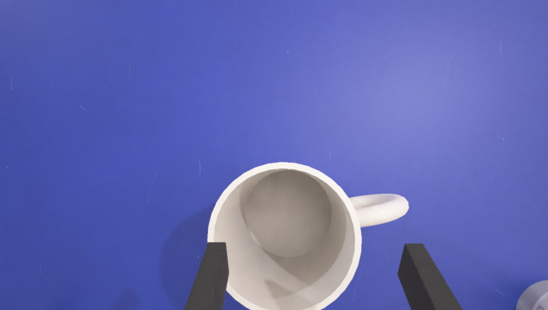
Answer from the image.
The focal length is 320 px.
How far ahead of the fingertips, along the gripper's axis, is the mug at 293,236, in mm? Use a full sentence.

In the pointing direction, the distance still to close between the jaws and the mug at 293,236 is 117 mm.

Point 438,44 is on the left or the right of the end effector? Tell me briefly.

Relative to my fingers, point 438,44 is on my right.

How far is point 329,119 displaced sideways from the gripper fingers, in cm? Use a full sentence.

Seen from the wrist camera, point 329,119 is offset from the fingertips by 2.9 cm to the right.

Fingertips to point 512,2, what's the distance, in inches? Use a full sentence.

The gap from the gripper tips to point 512,2 is around 11.0 in.

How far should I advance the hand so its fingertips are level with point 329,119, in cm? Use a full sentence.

Along the gripper's pointing direction, point 329,119 lies ahead of the fingertips by 16.9 cm.

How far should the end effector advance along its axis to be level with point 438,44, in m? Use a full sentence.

The axial distance from the jaws to point 438,44 is 0.197 m.

